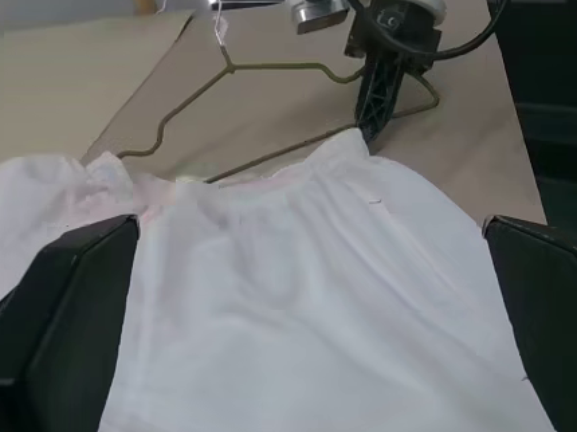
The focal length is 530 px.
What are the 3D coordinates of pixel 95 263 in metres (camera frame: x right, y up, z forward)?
(-0.029, -0.007, 0.078)

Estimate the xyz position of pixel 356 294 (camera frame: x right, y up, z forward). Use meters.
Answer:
(0.039, -0.046, 0.314)

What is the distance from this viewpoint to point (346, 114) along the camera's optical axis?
1.574ft

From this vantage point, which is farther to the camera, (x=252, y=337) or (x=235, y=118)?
(x=235, y=118)

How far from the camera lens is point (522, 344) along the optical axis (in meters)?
0.096

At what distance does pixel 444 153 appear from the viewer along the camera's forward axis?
0.411 metres

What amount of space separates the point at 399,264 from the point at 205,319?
0.121 metres

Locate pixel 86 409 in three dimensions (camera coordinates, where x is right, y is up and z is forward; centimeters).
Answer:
(-2.9, -2.8, 7.4)

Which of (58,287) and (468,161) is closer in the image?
(58,287)

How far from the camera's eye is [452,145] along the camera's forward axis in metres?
0.417

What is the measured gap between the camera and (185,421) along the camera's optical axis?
0.267 m

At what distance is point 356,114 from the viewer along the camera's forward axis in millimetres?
438

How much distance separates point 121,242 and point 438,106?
416mm

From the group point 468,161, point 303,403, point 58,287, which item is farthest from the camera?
point 468,161

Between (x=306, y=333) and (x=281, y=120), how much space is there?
248 mm

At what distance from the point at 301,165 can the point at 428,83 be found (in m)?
0.162

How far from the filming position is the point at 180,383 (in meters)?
0.284

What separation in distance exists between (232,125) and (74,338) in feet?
1.457

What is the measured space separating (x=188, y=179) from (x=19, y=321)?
380 millimetres

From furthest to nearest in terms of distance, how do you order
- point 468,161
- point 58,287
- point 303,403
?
point 468,161 → point 303,403 → point 58,287

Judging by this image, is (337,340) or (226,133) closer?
(337,340)

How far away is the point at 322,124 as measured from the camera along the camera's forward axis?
475 millimetres

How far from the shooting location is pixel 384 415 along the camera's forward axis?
0.259m
